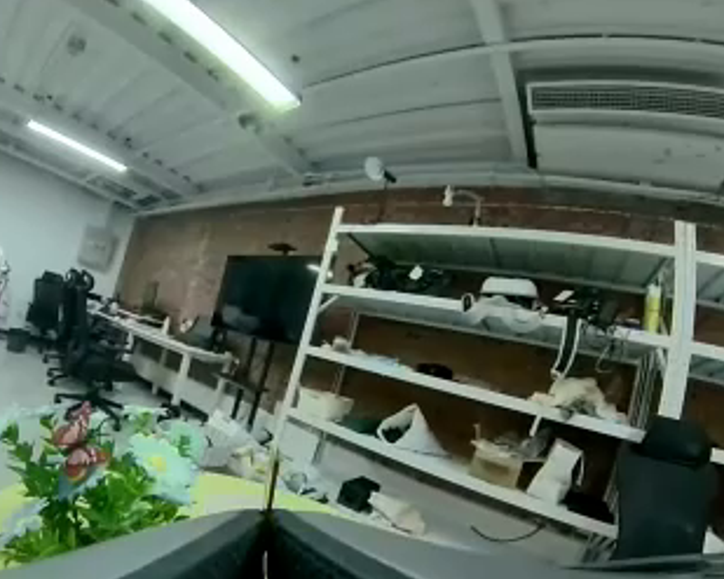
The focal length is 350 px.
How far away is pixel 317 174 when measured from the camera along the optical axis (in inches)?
154.21

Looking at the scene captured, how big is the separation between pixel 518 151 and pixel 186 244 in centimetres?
437.7

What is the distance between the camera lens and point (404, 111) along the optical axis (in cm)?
301.6

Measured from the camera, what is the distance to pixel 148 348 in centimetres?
433.9

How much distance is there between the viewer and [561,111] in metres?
2.130

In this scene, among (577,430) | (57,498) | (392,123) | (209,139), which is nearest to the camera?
(57,498)

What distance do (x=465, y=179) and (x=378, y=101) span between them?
96.8cm

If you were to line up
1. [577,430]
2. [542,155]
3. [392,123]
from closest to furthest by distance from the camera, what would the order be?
1. [577,430]
2. [542,155]
3. [392,123]

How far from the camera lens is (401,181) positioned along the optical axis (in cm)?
347.1

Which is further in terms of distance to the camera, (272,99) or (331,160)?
(331,160)

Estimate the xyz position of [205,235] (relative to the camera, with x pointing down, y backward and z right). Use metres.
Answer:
(-0.823, -4.744, -2.190)

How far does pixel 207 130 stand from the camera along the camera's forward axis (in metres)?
3.659

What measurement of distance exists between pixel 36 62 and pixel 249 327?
3.512 meters

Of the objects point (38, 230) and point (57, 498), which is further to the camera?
point (38, 230)

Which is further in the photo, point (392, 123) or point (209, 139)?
point (209, 139)

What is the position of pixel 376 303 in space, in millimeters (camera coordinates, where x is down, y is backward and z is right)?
(97, -2543, 101)

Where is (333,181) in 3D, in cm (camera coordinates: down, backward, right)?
(-114.7, -378.6, -27.0)

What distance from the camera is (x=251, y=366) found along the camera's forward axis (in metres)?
3.260

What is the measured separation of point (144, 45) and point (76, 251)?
440.1 centimetres

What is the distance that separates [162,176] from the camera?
4.641 m

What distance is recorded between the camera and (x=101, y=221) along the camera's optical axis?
522.5 centimetres

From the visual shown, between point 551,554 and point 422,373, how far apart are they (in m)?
1.539

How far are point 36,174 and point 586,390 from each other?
23.951 feet
